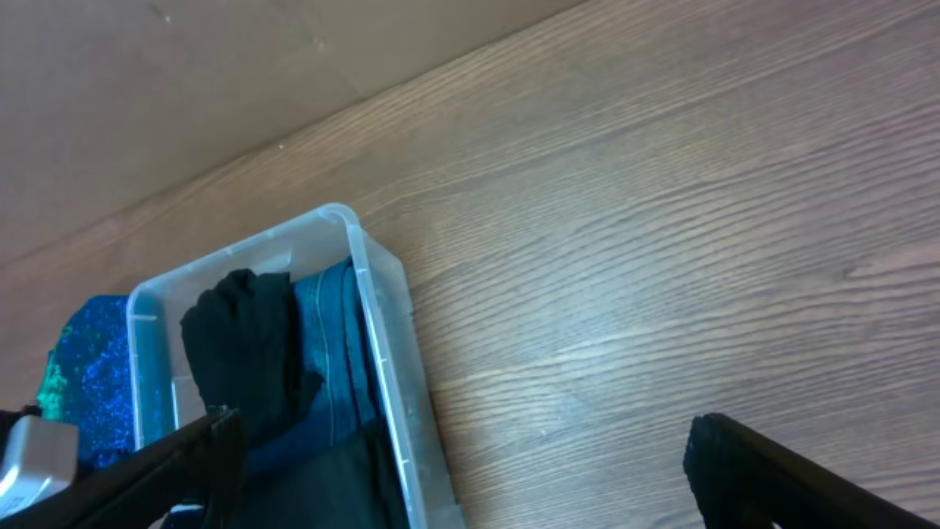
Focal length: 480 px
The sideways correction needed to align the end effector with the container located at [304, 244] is 6.4 inches to the left.
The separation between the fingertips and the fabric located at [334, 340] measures 15.9 inches.
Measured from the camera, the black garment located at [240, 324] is 18.2 inches away.
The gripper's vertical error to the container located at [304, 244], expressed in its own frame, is 4.3 inches down.
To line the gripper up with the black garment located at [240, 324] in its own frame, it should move 8.8 inches to the left and 6.9 inches down.
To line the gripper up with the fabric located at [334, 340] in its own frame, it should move 5.2 inches to the left and 7.7 inches down.
